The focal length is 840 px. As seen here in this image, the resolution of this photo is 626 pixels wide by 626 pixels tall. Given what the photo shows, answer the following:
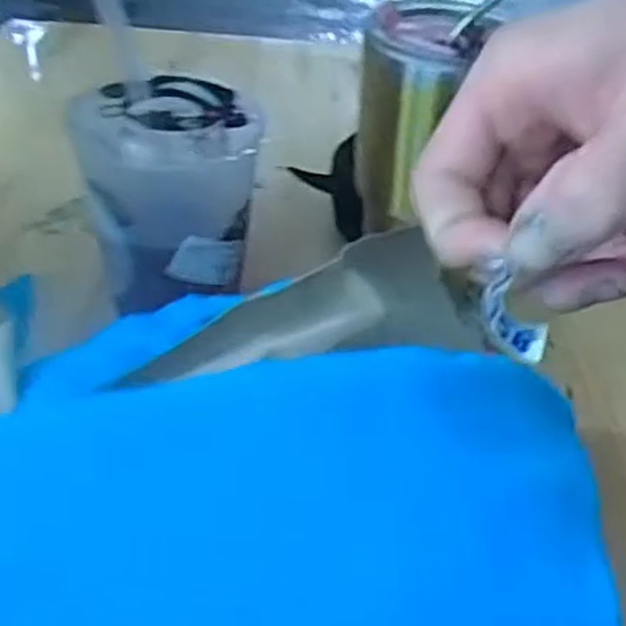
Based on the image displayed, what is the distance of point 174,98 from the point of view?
51.1cm

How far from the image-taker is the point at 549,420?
0.284m

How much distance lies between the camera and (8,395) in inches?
10.69

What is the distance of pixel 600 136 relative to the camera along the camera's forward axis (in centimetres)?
21.7

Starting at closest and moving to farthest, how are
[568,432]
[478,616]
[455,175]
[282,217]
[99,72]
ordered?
[478,616]
[455,175]
[568,432]
[282,217]
[99,72]

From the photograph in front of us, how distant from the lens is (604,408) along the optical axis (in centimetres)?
51.2

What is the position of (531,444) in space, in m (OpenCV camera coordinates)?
(0.072, 0.043, 0.271)

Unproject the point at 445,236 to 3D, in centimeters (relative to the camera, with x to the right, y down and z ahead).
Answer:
(3.9, -2.2, 24.4)

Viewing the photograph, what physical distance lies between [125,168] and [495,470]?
0.289 metres

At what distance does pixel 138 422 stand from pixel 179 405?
0.50 inches

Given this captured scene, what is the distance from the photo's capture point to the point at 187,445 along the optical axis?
0.233 m

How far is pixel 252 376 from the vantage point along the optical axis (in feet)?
0.830

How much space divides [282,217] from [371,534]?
0.519 meters

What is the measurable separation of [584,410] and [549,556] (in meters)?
0.286

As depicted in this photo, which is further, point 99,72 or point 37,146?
point 99,72

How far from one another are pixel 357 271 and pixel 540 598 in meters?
0.166

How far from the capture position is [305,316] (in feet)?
1.067

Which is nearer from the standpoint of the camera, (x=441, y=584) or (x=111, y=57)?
(x=441, y=584)

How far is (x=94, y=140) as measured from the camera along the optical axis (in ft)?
1.526

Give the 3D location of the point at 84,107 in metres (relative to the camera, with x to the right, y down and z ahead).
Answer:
(-0.130, -0.116, 0.493)

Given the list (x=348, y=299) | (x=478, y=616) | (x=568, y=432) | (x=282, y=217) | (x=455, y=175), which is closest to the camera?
(x=478, y=616)

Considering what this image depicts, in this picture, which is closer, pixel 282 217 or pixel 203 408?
pixel 203 408

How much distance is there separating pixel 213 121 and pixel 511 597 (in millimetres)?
345
